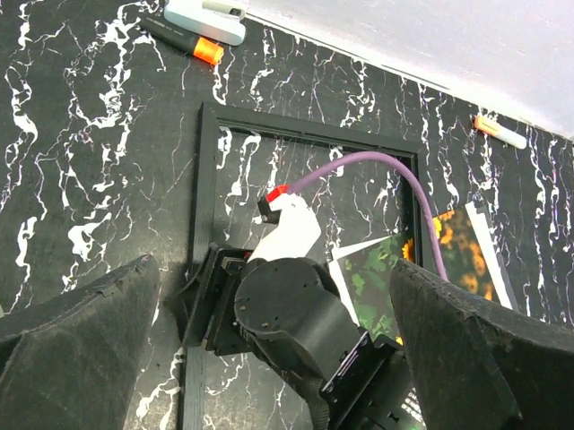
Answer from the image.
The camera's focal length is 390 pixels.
- What depth does the camera see the point at column 404, row 64 at, in m? Number only.
= 0.641
- Work out whether the point at column 64, row 321 or the point at column 421, row 249 is the more distant one.
= point at column 421, row 249
- What depth does the camera see the point at column 387, row 248 at, in m? Number only.
= 0.567
- From the camera's viewpoint, is the point at column 265, row 233 closer in than the point at column 227, row 315? Return a boolean.
= false
- Range to the point at column 505, row 202, in m? Number only.
= 0.687
